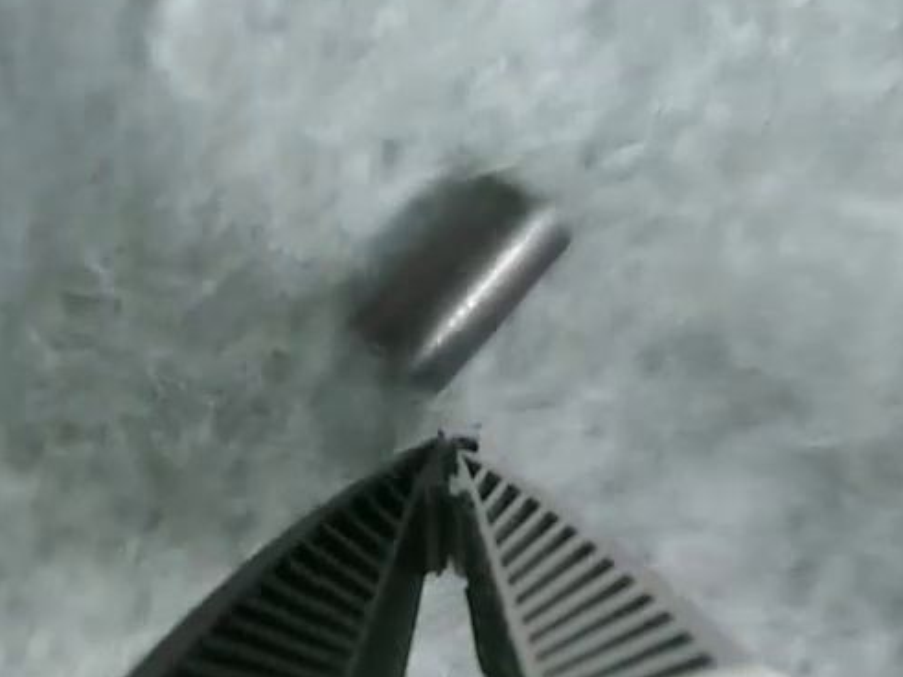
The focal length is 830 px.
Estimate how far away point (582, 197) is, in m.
0.144
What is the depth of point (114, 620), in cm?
14.2
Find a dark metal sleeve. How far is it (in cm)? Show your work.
Pixel: (462, 267)
Edge pixels: (376, 351), (523, 184)
Apparent size = sqrt((523 - 376)**2 + (351 - 184)**2) = 222 px
True size ~ 3.5 cm
Distance = focal length * true size / apparent size = 830 * 3.5 / 222 = 13.1 cm
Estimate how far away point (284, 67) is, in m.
0.149
